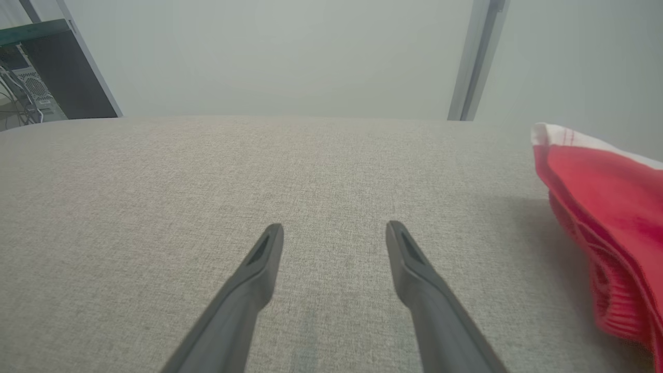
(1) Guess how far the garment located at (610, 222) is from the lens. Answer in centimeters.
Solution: 12.5 cm
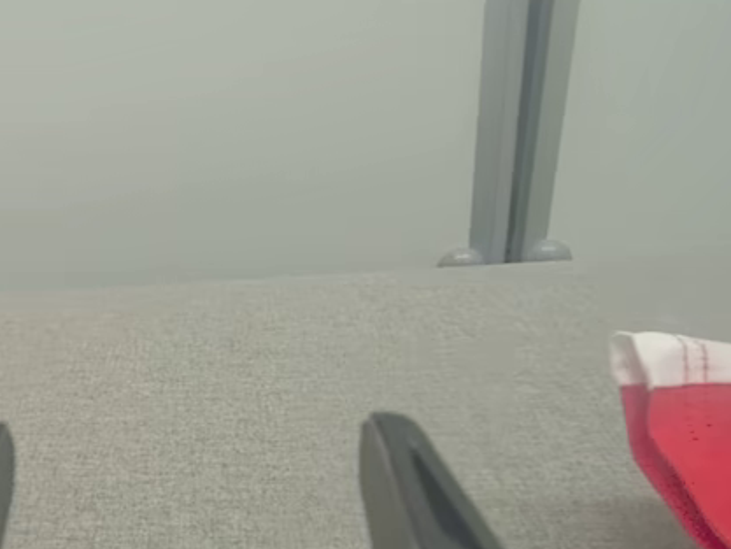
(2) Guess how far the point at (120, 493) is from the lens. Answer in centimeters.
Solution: 27.0 cm
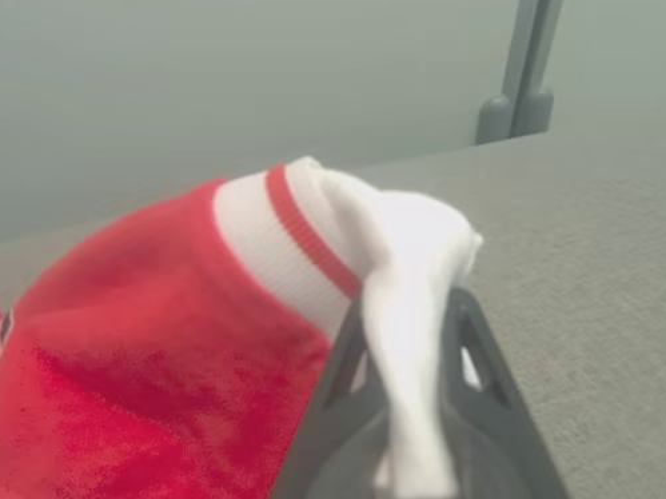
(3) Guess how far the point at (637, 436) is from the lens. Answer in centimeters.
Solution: 24.1 cm
